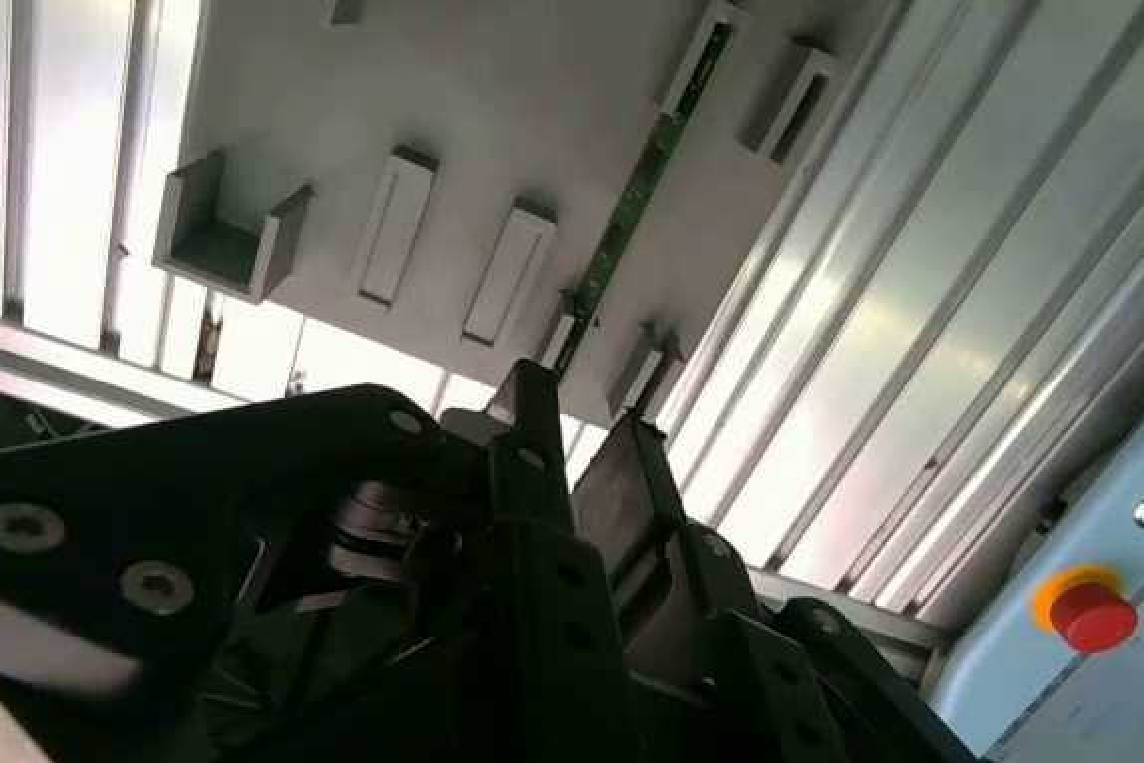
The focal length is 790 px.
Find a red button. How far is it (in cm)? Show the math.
Location: (1095, 618)
Endpoints: (1067, 591), (1119, 643)
Size in pixels = √((1119 - 1067)² + (643 - 591)²) = 74 px
Physical size ≈ 2.9 cm
Distance = focal length × physical size / size in pixels = 790 × 2.9 / 74 = 31.0 cm
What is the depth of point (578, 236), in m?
0.297
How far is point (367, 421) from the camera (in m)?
0.105
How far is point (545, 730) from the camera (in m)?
0.068
